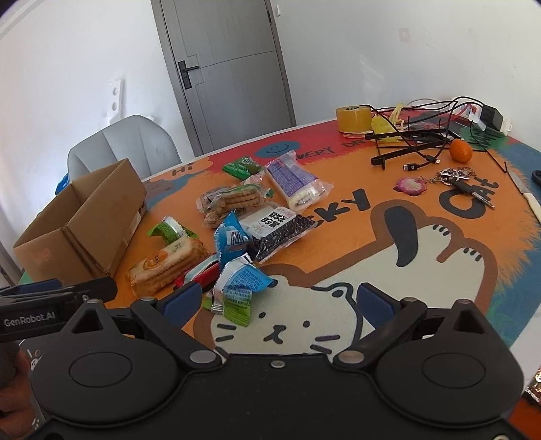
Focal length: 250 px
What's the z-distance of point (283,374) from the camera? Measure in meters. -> About 0.051 meters.
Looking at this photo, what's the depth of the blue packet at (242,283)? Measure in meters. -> About 0.193 meters.
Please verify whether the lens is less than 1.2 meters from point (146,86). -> No.
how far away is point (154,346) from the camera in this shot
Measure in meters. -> About 0.056 meters.
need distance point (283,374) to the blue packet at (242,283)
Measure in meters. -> About 0.145 meters.
